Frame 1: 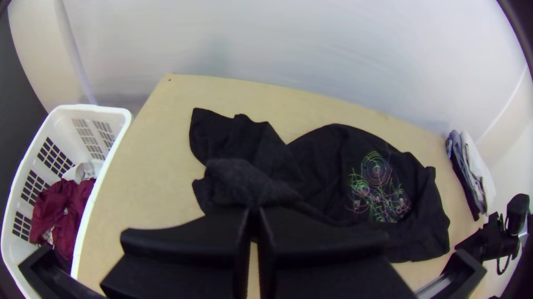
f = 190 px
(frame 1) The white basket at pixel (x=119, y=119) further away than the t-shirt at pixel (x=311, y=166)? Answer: Yes.
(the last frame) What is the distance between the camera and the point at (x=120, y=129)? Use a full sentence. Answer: Along the camera's viewing axis, the point at (x=120, y=129) is 0.396 m out.
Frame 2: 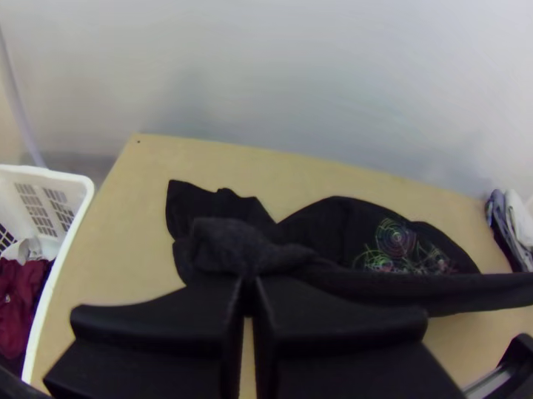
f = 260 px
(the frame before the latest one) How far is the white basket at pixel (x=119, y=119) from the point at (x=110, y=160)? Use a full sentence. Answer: The vector from the white basket at pixel (x=119, y=119) to the point at (x=110, y=160) has a length of 0.134 m.
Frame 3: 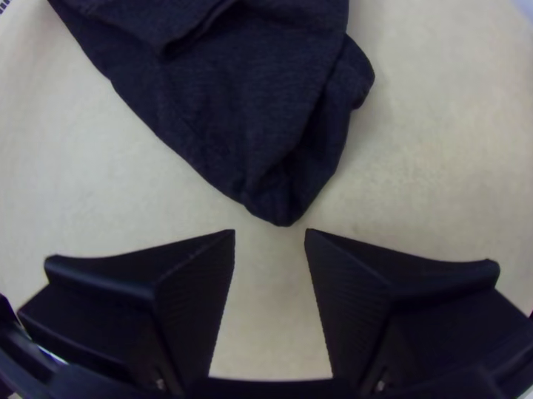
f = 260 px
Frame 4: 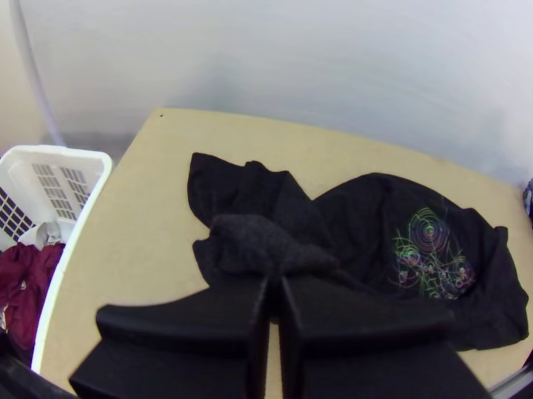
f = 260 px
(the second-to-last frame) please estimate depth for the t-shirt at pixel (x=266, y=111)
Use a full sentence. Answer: The distance from the camera to the t-shirt at pixel (x=266, y=111) is 0.124 m.
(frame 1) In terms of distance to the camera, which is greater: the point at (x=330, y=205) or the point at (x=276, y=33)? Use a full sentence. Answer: In terms of distance to the camera, between the point at (x=330, y=205) and the point at (x=276, y=33) the larger belongs to the point at (x=276, y=33).
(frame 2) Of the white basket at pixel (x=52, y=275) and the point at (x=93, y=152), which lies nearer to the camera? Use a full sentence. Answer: Checking the white basket at pixel (x=52, y=275) against the point at (x=93, y=152), the one with less depth is the white basket at pixel (x=52, y=275).
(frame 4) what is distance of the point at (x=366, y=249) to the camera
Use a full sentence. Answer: Along the camera's viewing axis, the point at (x=366, y=249) is 0.302 m out.
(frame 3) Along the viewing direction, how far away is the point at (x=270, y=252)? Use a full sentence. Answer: The distance from the camera to the point at (x=270, y=252) is 0.146 m.
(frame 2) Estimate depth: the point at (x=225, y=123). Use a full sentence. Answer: Seen from the camera, the point at (x=225, y=123) lies at a depth of 0.539 m.
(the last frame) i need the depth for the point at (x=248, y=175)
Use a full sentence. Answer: From the look of it, the point at (x=248, y=175) is 0.344 m from the camera.
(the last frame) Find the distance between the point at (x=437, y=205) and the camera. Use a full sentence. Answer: The depth of the point at (x=437, y=205) is 0.334 m.
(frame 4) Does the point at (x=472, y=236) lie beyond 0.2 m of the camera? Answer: Yes.
